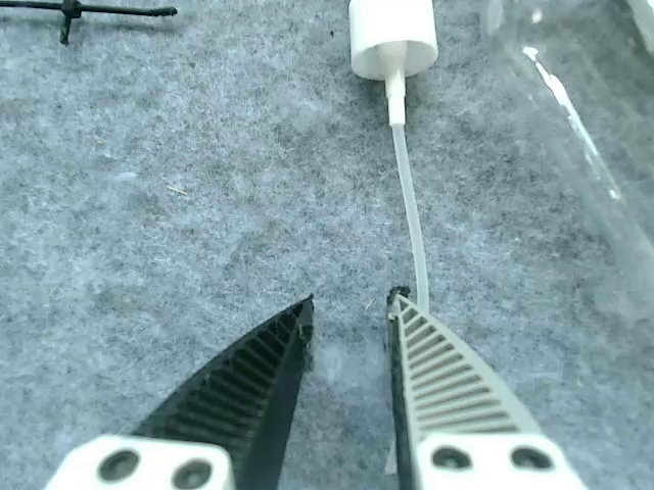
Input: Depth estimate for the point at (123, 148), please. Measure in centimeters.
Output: 14.3 cm
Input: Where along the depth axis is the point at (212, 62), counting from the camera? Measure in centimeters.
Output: 14.0 cm
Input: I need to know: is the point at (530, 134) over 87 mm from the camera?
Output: yes
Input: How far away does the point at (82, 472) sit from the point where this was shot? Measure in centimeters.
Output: 7.0 cm
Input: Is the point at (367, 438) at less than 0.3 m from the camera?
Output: yes
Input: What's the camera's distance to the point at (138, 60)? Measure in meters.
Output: 0.144 m
